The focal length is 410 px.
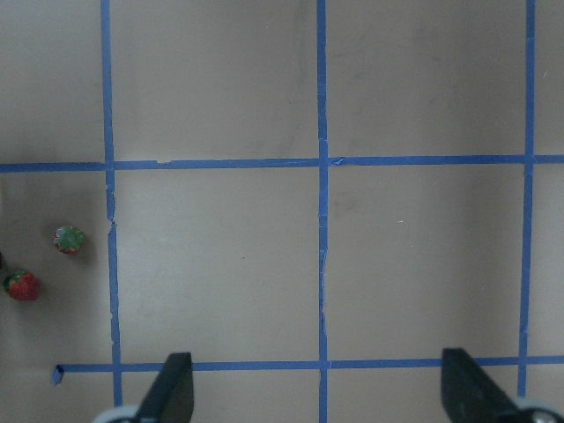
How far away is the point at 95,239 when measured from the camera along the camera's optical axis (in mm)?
471

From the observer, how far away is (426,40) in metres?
0.456

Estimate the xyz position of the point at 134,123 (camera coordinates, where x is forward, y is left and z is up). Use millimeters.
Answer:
(460, 167, 100)

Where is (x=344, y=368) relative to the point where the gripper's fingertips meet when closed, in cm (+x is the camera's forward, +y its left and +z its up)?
(32.7, -6.0, -12.8)

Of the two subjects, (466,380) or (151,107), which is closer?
(466,380)

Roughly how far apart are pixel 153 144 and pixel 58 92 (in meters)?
0.120

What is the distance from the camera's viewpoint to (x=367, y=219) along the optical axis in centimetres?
47.2

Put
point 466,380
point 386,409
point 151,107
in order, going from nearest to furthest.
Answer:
point 466,380, point 151,107, point 386,409

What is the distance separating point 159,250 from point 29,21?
29.1 cm

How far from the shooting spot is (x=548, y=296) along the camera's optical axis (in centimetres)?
48.1

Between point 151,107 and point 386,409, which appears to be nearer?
point 151,107

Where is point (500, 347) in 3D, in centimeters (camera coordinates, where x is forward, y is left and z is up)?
(48.6, -25.8, -16.1)

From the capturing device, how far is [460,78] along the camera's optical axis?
0.460 metres

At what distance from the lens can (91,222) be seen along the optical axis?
46.9cm

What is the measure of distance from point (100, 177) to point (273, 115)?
0.208 m

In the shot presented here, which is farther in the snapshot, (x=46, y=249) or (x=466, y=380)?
(x=46, y=249)

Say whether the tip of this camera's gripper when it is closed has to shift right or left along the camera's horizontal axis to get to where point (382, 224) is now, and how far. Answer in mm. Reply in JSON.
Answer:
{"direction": "right", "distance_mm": 103}

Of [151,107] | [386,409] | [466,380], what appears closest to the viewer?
[466,380]

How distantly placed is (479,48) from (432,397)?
0.410m

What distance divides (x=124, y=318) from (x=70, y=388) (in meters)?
0.109

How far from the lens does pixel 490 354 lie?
487mm

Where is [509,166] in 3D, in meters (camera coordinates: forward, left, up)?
(0.468, -0.259, 0.052)

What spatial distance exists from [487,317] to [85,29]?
1.854ft

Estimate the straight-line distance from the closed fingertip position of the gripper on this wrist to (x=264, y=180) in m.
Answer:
0.323

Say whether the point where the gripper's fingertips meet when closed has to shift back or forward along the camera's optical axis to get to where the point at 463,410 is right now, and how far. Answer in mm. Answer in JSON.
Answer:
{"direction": "back", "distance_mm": 33}

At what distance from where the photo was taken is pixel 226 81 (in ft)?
1.502

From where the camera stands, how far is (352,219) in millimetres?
472
